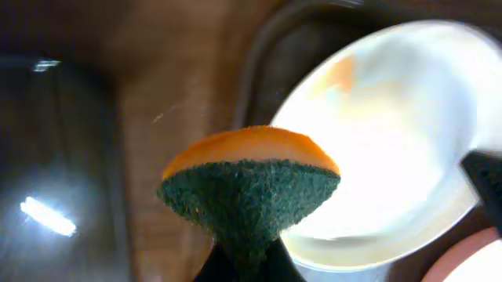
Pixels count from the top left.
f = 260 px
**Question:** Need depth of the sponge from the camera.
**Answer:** 68mm

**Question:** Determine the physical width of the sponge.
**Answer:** 40mm

